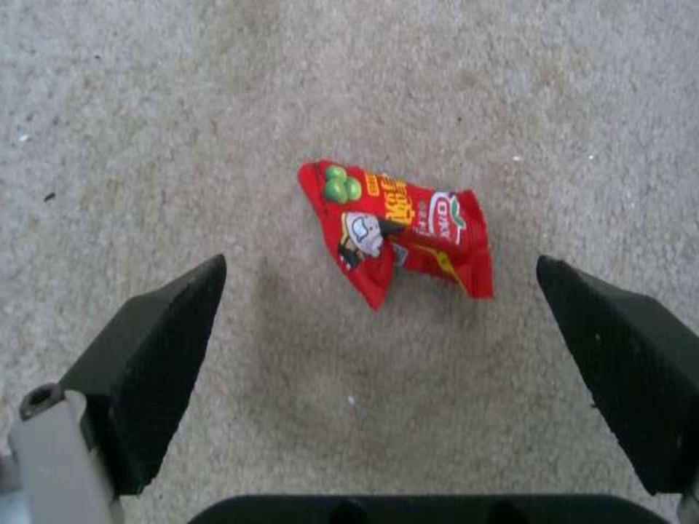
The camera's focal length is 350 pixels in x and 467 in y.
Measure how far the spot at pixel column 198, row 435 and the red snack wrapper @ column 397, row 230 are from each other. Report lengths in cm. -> 9.9 cm
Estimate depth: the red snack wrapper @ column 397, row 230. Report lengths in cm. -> 13.4 cm
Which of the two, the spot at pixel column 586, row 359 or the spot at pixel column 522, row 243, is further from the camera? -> the spot at pixel column 522, row 243
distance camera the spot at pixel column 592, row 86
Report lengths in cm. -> 16.2 cm
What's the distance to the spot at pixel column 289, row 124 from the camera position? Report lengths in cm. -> 15.5 cm
